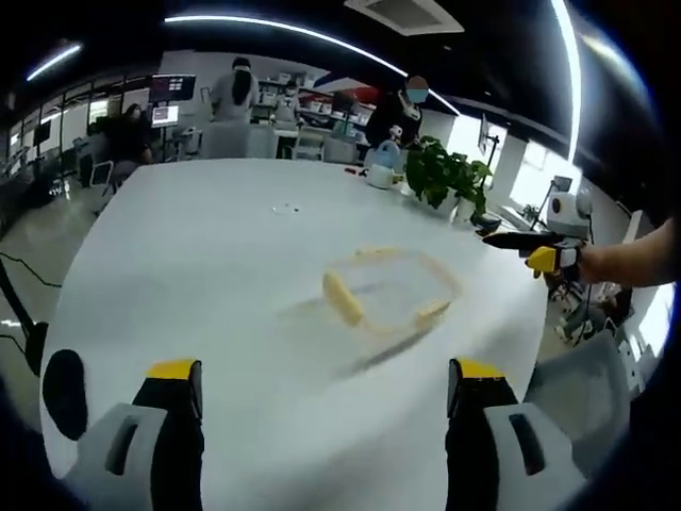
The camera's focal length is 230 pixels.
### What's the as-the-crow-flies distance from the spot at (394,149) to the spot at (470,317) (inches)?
roughly 31 in

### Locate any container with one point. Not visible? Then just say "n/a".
(389,292)

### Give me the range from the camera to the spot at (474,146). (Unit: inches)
roughly 174 in

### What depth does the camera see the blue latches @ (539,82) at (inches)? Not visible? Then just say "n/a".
n/a

